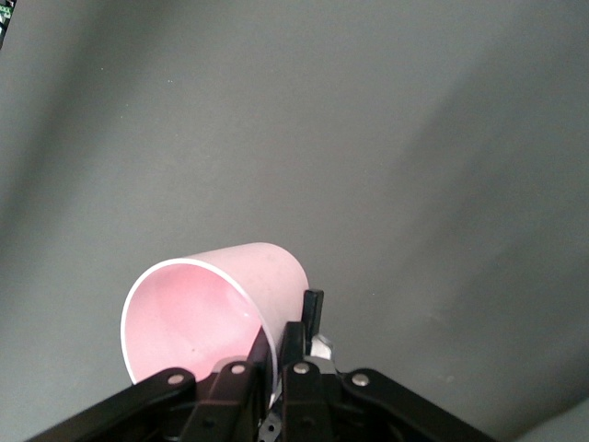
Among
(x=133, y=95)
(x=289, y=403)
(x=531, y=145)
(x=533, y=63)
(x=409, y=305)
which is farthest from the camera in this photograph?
(x=409, y=305)

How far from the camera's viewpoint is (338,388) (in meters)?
0.115

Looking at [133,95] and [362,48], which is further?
[133,95]

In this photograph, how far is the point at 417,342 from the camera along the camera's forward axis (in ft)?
2.120

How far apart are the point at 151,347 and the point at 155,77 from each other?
0.489m

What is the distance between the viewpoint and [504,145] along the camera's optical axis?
52.5 cm

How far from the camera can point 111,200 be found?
2.039 ft

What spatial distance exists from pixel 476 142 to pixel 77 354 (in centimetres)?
86.5

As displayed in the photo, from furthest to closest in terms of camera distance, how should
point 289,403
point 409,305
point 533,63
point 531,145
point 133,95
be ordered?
point 409,305, point 133,95, point 531,145, point 533,63, point 289,403

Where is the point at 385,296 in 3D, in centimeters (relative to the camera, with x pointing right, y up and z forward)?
(15.5, -13.1, 62.6)

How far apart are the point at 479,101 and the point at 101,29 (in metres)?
0.568

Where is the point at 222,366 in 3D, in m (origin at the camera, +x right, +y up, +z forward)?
(-0.027, -0.052, 0.129)

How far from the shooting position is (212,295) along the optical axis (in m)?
0.225

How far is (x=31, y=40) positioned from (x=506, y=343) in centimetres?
93.0

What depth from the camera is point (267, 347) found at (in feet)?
0.461

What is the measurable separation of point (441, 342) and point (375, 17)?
1.788 feet

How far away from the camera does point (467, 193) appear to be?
0.554m

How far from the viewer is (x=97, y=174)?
0.607m

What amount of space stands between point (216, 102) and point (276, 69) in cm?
10.5

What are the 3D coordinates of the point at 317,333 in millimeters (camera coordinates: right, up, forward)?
(11, -60, 190)

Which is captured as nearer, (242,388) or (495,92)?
(242,388)

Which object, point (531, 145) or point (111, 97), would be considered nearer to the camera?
point (531, 145)

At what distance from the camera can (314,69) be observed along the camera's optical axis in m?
0.521
